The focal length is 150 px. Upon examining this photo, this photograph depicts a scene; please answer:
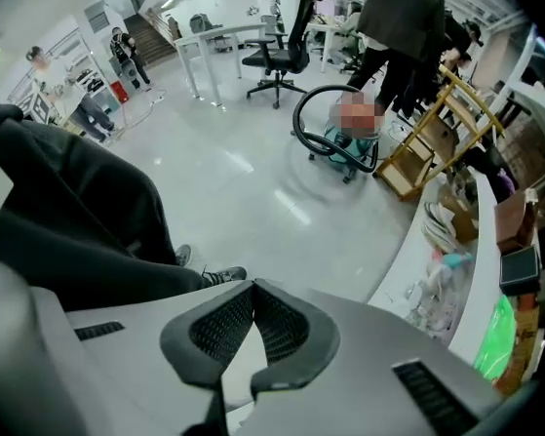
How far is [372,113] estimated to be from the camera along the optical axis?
2.027ft

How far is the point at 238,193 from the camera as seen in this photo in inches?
35.87

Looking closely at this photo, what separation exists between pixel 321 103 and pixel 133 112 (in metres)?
2.805

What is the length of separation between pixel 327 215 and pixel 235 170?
675mm

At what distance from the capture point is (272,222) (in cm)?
85.1

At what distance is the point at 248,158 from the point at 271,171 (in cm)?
20.8

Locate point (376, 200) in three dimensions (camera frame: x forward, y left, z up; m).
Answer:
(0.927, -0.724, 0.110)

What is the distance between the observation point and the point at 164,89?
1.614 m

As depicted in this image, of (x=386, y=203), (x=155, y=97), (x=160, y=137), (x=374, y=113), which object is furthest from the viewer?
(x=155, y=97)

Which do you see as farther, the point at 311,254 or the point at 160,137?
the point at 160,137

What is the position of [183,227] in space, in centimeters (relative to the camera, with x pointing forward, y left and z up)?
(82.2, 54.9, -6.8)

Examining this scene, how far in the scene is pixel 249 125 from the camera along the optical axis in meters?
1.155

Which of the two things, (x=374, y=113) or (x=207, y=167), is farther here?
(x=207, y=167)

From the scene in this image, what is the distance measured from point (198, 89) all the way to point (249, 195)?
1.992m

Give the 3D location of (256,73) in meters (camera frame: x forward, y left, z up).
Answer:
(1.649, 0.170, 2.178)

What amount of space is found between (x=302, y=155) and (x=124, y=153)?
186.7cm

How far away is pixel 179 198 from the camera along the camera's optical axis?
889 mm

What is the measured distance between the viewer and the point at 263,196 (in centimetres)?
91.0

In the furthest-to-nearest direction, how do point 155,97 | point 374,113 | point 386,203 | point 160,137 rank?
point 155,97
point 160,137
point 386,203
point 374,113

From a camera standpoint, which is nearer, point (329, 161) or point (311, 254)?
point (311, 254)

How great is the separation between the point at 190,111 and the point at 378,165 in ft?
6.446

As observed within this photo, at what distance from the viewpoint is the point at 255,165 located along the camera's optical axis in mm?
995

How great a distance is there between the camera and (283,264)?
77.4 centimetres
